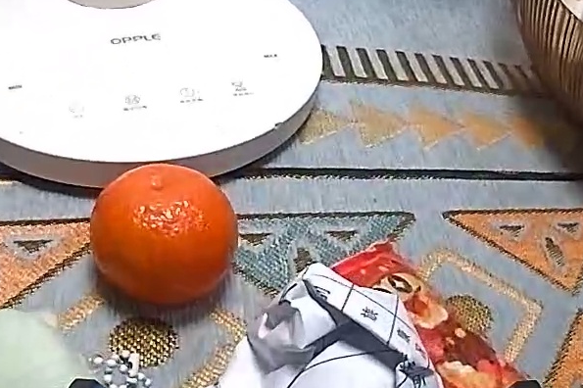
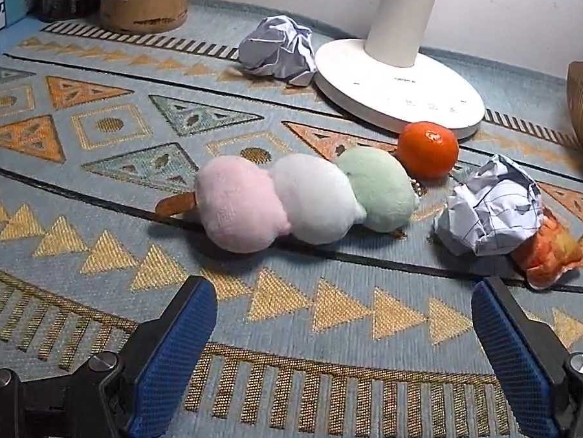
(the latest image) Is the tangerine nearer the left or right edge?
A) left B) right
B
